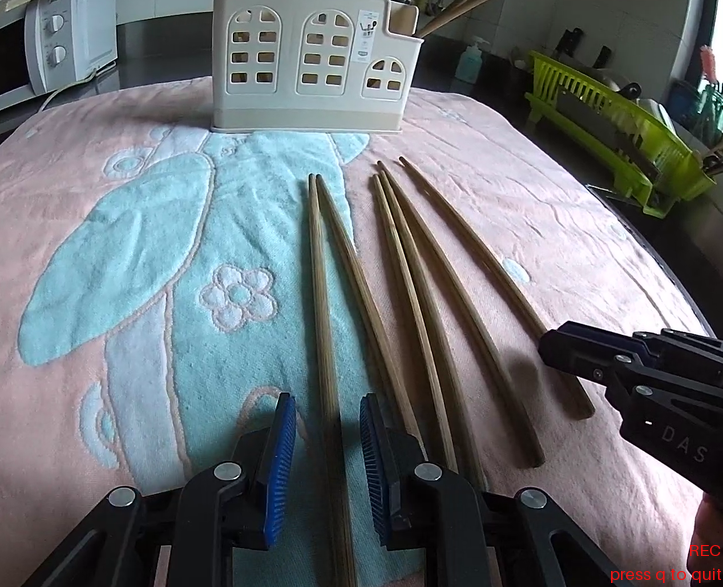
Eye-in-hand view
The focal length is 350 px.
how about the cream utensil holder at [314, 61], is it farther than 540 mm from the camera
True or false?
False
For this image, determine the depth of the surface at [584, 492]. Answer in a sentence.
The distance between the lens and the surface at [584, 492] is 121 mm.
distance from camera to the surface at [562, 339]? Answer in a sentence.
From where the picture was taken, the surface at [562, 339] is about 148 mm away.
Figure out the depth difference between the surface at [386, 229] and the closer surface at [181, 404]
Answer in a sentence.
With the surface at [181, 404] set to zero depth, the surface at [386, 229] sits at 97 mm.
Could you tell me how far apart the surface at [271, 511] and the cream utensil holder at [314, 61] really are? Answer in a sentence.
The straight-line distance between the surface at [271, 511] and the cream utensil holder at [314, 61] is 320 mm.
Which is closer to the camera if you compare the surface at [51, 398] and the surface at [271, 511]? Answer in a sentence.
Comparing how far the surface at [51, 398] and the surface at [271, 511] are from the camera, the nearer is the surface at [271, 511].
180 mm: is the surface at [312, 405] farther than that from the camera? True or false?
False
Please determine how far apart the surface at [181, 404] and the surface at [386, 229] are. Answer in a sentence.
A straight line from the surface at [181, 404] to the surface at [386, 229] would be 153 mm long.
